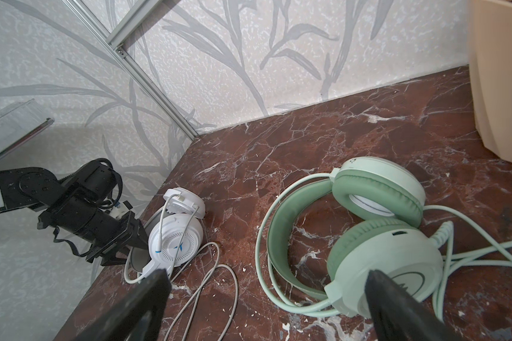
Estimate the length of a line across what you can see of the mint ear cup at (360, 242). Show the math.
Actual size ≈ 8.0 cm
Edges: (327, 263), (398, 219)
Size in pixels = sqrt((398 - 327)^2 + (263 - 219)^2) = 84 px
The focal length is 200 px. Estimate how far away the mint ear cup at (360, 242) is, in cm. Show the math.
Distance = focal length * actual size / size in pixels = 200 * 8.0 / 84 = 19.0 cm
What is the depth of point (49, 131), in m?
0.559
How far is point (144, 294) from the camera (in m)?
0.077
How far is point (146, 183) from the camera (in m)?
0.752
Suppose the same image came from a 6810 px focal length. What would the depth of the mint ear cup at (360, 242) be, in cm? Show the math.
Distance = focal length * actual size / size in pixels = 6810 * 8.0 / 84 = 648.6 cm
